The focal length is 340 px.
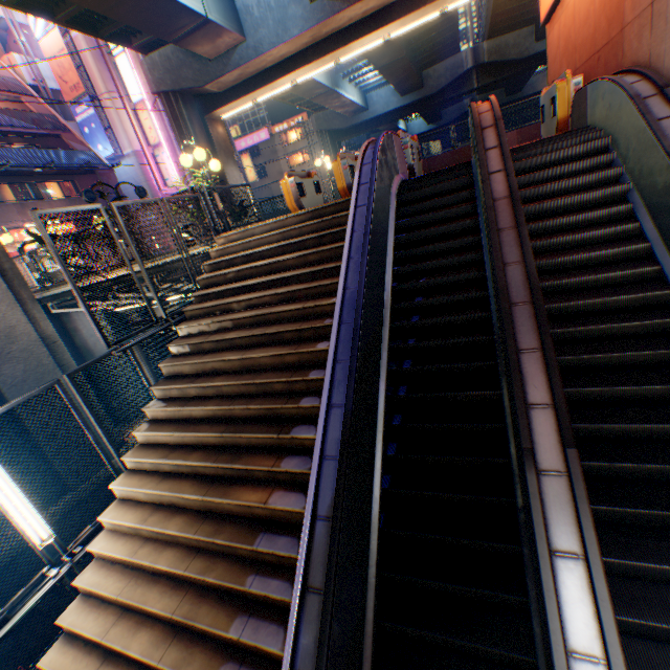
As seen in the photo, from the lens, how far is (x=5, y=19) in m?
27.0

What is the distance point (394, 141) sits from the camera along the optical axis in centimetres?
743

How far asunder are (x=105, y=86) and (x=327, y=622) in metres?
39.0

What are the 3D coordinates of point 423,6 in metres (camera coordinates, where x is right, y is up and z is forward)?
(3.59, 13.33, 13.61)

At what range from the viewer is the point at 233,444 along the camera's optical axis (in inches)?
199

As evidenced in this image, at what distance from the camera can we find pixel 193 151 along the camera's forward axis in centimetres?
1836

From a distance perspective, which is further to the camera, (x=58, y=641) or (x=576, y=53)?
(x=576, y=53)

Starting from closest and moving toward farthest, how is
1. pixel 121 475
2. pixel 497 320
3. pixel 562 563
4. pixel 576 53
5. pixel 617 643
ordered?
pixel 617 643 < pixel 562 563 < pixel 497 320 < pixel 121 475 < pixel 576 53

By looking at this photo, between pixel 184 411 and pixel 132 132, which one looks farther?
pixel 132 132

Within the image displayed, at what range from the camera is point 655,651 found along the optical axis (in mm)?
2744

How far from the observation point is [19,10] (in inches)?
470

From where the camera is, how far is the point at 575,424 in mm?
3664

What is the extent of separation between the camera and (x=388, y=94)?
1275 inches

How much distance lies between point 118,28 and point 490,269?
1902 centimetres

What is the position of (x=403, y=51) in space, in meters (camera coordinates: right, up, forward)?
(4.45, 18.39, 21.75)

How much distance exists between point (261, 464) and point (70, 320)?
42.5ft

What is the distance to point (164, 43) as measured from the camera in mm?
16656

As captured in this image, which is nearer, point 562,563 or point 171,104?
point 562,563

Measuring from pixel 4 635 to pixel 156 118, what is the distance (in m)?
38.8

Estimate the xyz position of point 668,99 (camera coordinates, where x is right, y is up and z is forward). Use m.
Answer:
(4.24, 2.99, 4.26)

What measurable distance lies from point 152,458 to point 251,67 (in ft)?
58.9

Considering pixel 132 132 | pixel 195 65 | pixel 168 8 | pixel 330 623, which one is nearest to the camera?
pixel 330 623

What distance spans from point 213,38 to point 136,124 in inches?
802
